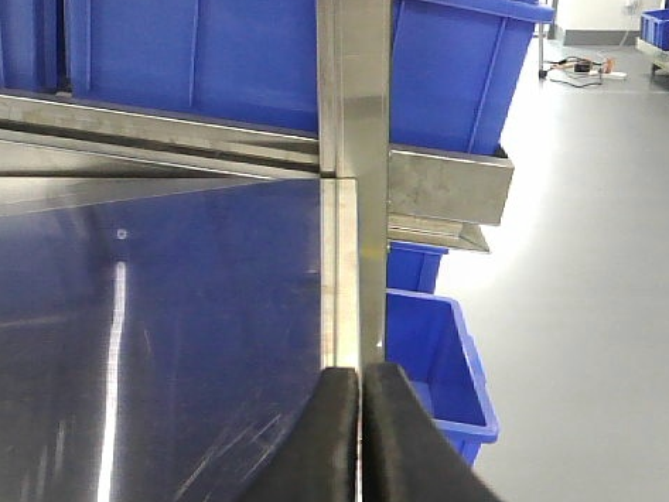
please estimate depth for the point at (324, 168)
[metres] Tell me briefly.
Looks like 0.65 metres.
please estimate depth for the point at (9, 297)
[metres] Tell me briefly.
Looks like 0.44 metres.
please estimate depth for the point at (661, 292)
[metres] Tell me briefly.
Looks like 2.02 metres.
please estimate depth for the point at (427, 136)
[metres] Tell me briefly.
Looks like 0.73 metres.
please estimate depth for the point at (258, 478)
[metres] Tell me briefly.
Looks like 0.08 metres.
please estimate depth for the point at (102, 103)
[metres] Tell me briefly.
Looks like 0.69 metres.
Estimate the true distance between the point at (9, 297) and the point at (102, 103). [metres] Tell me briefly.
About 0.30 metres apart.
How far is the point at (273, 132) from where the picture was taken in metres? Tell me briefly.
It's roughly 0.68 metres from the lens.
